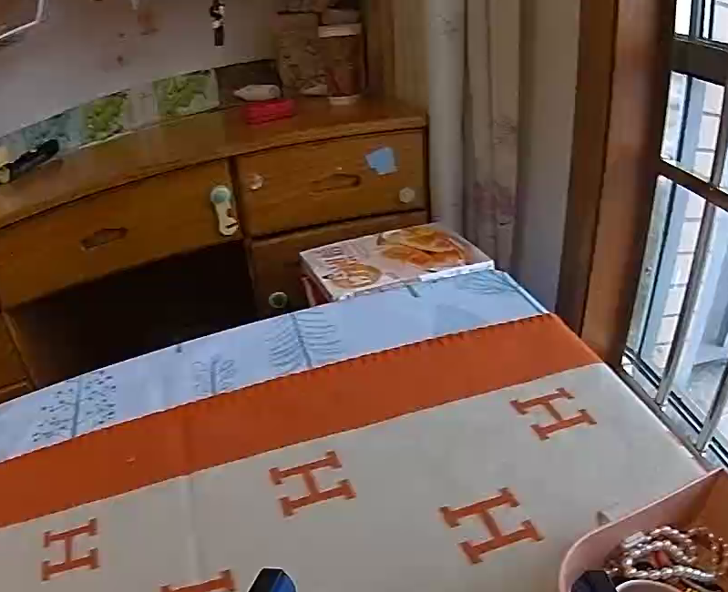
the blanket @ (392, 514) camera distance:
31.2 centimeters
the point at (149, 589) camera distance:
27.9 centimeters
the point at (2, 140) camera distance:
122.6 centimeters
the point at (453, 541) camera distance:
29.1 centimeters
the point at (658, 525) camera distance:
25.3 centimeters
the point at (695, 96) camera distance:
69.1 centimeters
